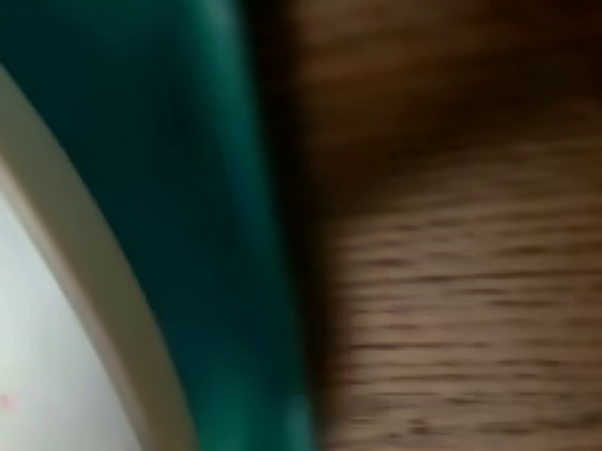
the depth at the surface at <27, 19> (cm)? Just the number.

10.9

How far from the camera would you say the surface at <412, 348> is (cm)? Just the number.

12.5

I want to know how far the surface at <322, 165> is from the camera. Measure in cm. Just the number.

11.5

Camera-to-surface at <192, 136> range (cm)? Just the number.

11.4

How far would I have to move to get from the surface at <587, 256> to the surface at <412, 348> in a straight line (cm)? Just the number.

2.7

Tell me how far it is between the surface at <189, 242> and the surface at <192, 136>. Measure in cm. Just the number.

1.5

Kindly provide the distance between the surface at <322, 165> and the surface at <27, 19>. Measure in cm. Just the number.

4.3

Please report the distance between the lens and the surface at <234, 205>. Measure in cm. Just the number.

11.8

